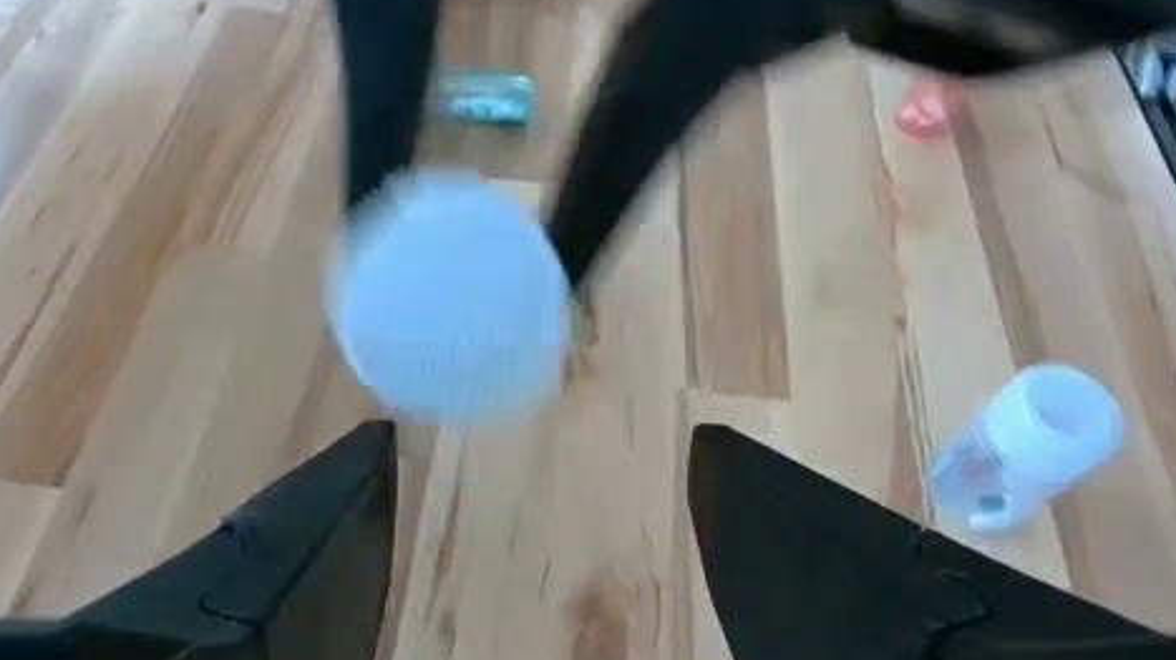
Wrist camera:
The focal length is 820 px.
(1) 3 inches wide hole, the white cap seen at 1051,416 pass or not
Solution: yes
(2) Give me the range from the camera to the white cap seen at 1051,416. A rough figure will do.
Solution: 10 inches
